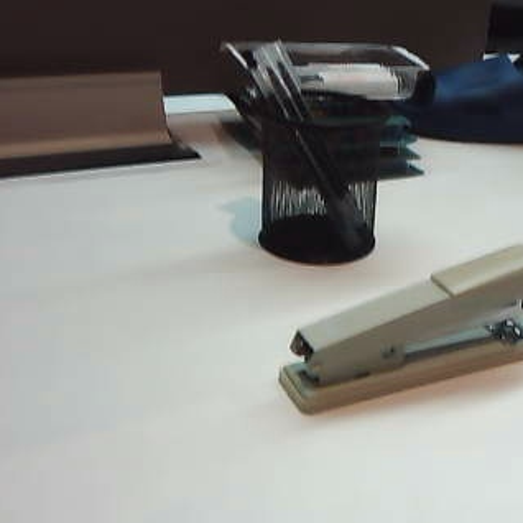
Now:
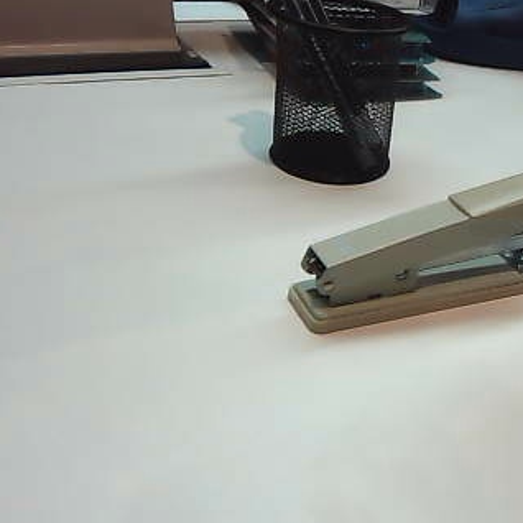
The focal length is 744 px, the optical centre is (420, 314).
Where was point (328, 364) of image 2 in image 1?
[319, 445]
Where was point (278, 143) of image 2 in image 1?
[267, 229]
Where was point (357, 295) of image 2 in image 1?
[345, 374]
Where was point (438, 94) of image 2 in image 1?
[420, 171]
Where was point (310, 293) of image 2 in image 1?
[299, 375]
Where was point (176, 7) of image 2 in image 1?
[166, 101]
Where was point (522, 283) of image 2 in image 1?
[507, 354]
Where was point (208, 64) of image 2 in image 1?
[197, 155]
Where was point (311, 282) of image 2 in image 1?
[300, 364]
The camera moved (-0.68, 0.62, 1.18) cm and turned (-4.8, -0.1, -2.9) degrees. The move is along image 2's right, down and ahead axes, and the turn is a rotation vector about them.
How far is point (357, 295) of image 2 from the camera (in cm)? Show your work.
Same point in image 1: (345, 374)
Lens distortion: small
With the camera's turn undone = (345, 374) rotated by (4.8, 0.1, 2.9) degrees = (345, 308)
Disparity in y = 308 − 295 = 13 px
Pixels from centre = 308 − 314 = -6 px
Depth = (focal length × move down − pixels from centre × move ahead) ÷ disparity = (744 × 0.62 − (-6) × 1.18) ÷ 13 = (461.28 − (-7.08)) ÷ 13 = 468.36 ÷ 13 = 36.0 cm
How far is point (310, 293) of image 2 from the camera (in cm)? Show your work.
Same point in image 1: (299, 375)
Lens distortion: small
With the camera's turn undone = (299, 375) rotated by (4.8, 0.1, 2.9) degrees = (299, 306)
Disparity in y = 306 − 293 = 13 px
Pixels from centre = 306 − 314 = -8 px
Depth = (focal length × move down − pixels from centre × move ahead) ÷ disparity = (744 × 0.62 − (-8) × 1.18) ÷ 13 = (461.28 − (-9.44)) ÷ 13 = 470.72 ÷ 13 = 36.2 cm
